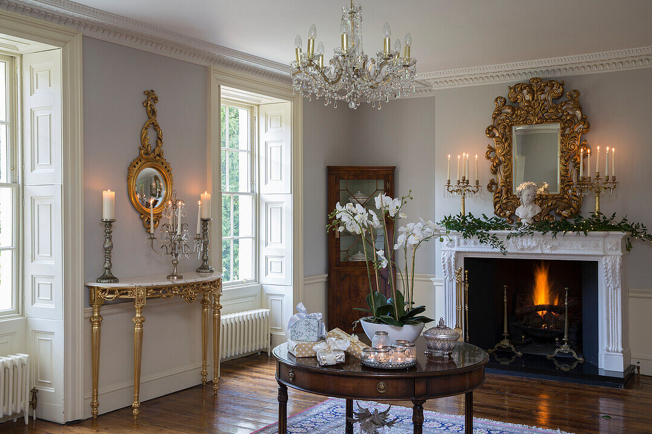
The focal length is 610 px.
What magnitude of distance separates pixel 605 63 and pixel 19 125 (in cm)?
525

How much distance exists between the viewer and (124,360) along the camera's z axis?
15.8 ft

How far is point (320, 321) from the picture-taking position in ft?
10.9

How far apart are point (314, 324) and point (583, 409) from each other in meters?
2.72

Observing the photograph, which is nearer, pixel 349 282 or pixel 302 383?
pixel 302 383

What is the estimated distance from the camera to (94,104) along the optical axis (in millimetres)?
4590

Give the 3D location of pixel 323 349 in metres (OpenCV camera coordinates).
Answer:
(-0.01, 0.66, 3.03)

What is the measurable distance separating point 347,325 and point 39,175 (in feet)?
12.7

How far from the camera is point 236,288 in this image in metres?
6.47

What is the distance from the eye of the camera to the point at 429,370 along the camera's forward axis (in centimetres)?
290

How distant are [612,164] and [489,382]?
241cm

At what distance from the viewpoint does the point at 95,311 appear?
448 centimetres

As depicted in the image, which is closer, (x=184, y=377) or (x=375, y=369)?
(x=375, y=369)

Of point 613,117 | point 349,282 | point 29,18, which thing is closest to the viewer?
point 29,18

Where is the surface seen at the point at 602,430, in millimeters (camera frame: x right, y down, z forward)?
(1944, 1500, 4265)

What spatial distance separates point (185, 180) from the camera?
5.36 meters

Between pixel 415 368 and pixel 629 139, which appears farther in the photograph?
pixel 629 139

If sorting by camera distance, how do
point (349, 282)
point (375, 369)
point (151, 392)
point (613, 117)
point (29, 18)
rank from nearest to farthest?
point (375, 369) < point (29, 18) < point (151, 392) < point (613, 117) < point (349, 282)

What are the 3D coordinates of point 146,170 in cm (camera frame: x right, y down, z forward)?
(-148, -38, 501)

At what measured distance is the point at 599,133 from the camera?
19.6 ft

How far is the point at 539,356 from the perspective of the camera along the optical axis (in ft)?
20.2

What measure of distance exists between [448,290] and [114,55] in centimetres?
391

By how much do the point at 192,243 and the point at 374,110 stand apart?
3147mm
